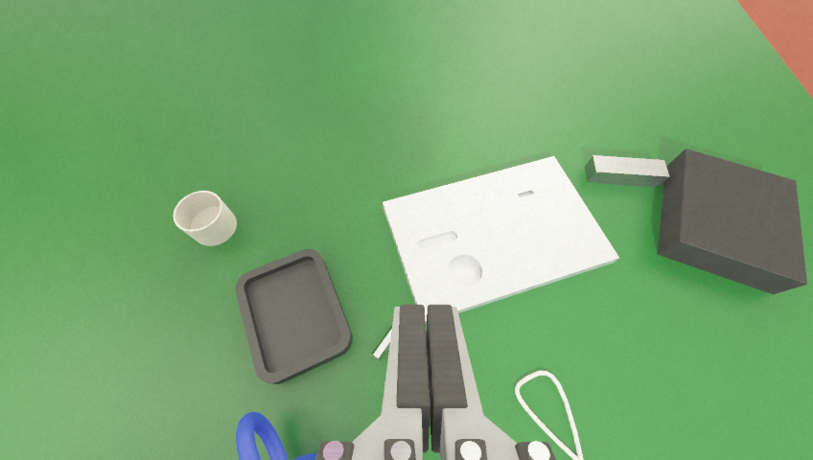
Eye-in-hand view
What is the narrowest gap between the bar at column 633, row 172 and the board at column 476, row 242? About 2.5 centimetres.
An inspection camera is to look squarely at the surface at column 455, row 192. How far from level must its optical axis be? About 90 degrees.
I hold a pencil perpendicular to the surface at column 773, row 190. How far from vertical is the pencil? About 0 degrees.
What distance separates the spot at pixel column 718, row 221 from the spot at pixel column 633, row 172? About 8.1 centimetres.
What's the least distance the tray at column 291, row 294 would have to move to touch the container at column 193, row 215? About 4.8 centimetres.
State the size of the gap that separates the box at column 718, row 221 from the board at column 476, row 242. About 4.4 centimetres.
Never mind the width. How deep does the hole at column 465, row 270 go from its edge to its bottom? About 0.9 centimetres.
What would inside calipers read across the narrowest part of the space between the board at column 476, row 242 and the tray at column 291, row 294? About 5.8 centimetres.
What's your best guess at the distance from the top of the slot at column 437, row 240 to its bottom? About 0.5 centimetres.
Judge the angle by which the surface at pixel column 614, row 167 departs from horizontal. About 0 degrees.
